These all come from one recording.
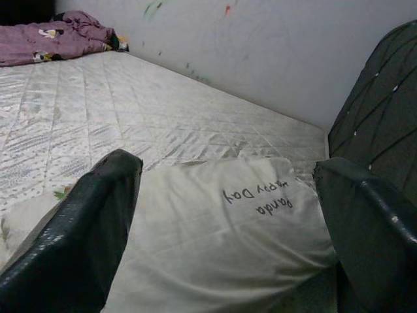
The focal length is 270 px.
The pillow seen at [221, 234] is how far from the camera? 38.8 cm
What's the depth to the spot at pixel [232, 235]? 39.2 cm
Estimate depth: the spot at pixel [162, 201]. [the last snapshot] 41.0 cm
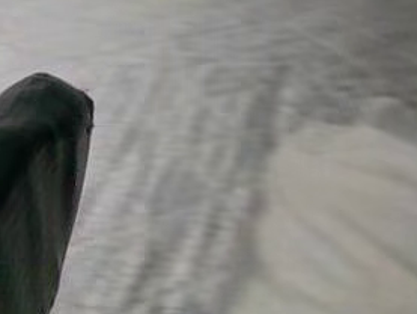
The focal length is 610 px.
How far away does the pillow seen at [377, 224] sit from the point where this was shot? 44.3 cm
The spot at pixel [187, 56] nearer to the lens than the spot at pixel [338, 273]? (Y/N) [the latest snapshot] N
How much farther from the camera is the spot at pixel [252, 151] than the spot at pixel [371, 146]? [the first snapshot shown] 27.5 cm
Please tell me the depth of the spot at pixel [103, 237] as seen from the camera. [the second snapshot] 65.9 cm
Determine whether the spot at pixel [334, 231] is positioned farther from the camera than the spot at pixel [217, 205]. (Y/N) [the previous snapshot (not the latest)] N
